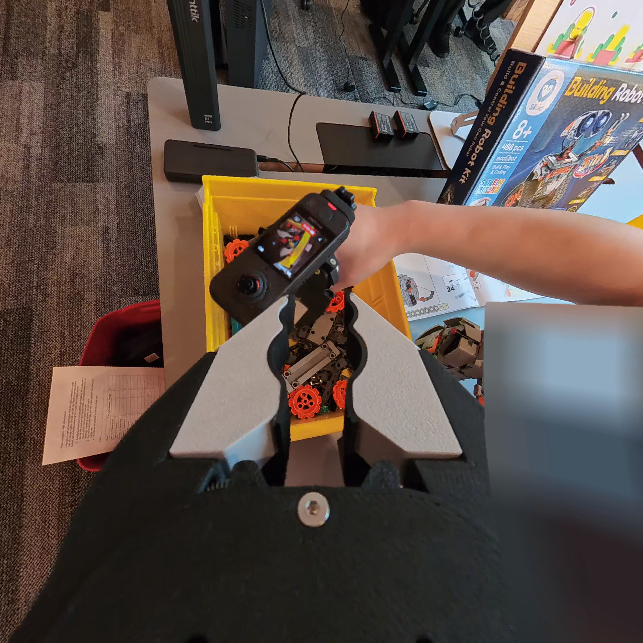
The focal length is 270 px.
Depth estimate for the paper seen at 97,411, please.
68.3 centimeters

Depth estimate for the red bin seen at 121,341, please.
83.3 centimeters

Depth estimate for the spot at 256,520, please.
4.9 centimeters

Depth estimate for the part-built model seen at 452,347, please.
32.3 centimeters

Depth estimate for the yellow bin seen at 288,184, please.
32.2 centimeters

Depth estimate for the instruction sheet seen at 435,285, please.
44.4 centimeters

